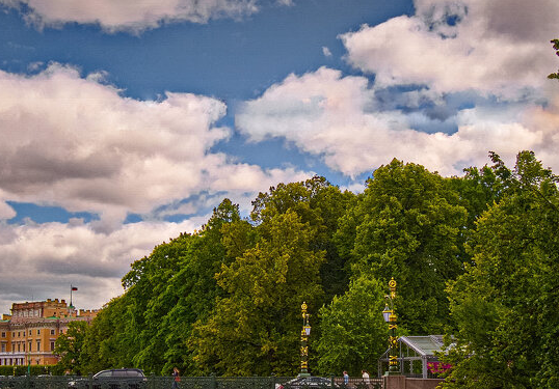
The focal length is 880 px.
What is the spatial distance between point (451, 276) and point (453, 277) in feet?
1.27

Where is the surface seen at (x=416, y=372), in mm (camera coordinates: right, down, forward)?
(7633, 9989, 48440)

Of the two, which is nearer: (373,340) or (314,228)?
(373,340)

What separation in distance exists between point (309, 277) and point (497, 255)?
27149 mm

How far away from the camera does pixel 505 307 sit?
35.9 metres

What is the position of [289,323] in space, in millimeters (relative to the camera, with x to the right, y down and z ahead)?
(718, 9273, 62548)

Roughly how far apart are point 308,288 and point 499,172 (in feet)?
52.8

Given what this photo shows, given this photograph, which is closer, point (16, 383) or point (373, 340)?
point (16, 383)

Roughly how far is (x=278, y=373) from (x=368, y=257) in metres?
10.3

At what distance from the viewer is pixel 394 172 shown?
203 ft

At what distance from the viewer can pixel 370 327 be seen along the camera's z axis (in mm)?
52640

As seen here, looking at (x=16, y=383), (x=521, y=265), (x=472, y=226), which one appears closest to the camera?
(x=521, y=265)

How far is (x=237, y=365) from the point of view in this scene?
60.6 m

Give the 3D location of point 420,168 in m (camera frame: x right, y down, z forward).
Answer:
(9.95, -1.79, 62.17)

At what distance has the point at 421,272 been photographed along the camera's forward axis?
196 feet

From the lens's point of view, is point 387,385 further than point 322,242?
No

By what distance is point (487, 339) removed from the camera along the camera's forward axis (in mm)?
38132

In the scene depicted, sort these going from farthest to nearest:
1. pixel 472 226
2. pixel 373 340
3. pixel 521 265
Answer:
pixel 472 226, pixel 373 340, pixel 521 265

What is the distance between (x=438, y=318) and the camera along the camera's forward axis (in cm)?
5727

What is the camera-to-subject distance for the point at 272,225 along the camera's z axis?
64.2 m

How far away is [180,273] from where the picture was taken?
74.8 m

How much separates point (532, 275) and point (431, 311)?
3064 cm

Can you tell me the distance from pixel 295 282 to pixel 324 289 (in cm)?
405
